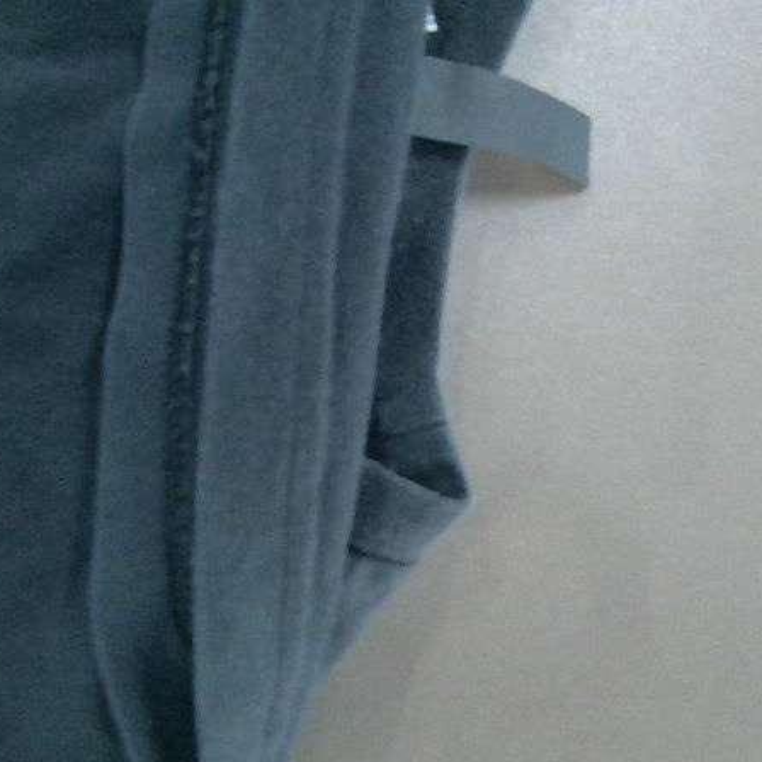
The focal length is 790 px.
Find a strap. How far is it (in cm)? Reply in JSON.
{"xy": [468, 106], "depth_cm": 15.9}
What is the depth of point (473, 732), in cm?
16.7
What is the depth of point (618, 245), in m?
0.178
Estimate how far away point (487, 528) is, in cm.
16.8
